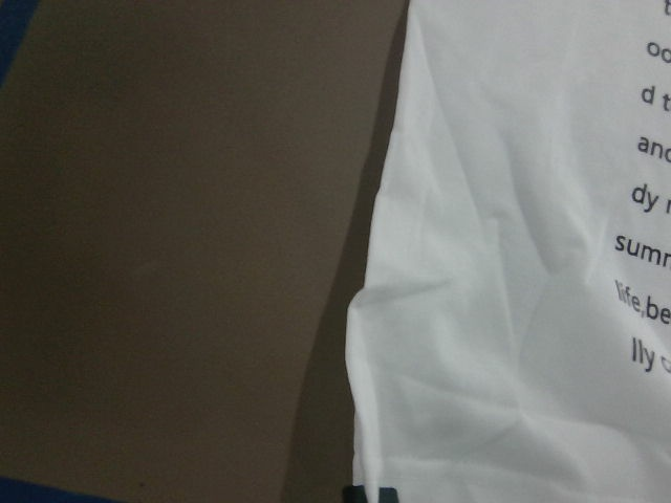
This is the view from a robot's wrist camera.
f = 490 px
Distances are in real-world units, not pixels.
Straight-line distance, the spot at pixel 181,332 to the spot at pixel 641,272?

About 0.178 meters

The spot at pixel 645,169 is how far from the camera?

About 0.203 meters

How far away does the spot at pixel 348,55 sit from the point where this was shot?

About 0.181 meters

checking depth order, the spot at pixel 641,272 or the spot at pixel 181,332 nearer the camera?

The spot at pixel 181,332

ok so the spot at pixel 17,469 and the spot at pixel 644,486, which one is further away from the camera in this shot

The spot at pixel 644,486

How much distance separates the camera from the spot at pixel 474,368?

About 0.171 meters

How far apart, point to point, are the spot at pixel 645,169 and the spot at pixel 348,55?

About 0.132 meters

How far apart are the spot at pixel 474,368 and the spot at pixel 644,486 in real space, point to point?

About 0.081 meters

